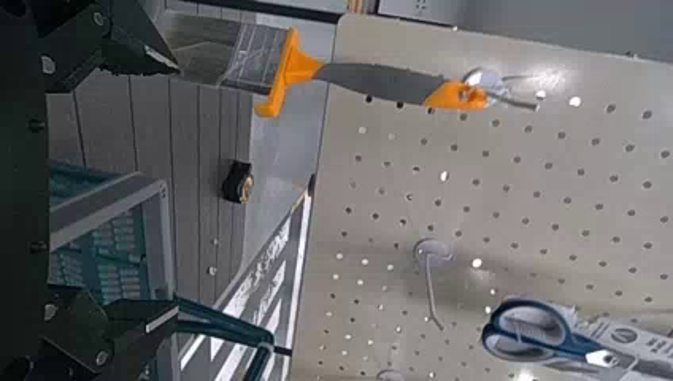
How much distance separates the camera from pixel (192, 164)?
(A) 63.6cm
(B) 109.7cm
(A) 63.6cm
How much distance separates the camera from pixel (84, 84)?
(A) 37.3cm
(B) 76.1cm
(A) 37.3cm
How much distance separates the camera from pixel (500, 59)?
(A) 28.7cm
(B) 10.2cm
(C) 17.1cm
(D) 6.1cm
(A) 28.7cm
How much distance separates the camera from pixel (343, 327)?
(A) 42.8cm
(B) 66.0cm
(A) 42.8cm
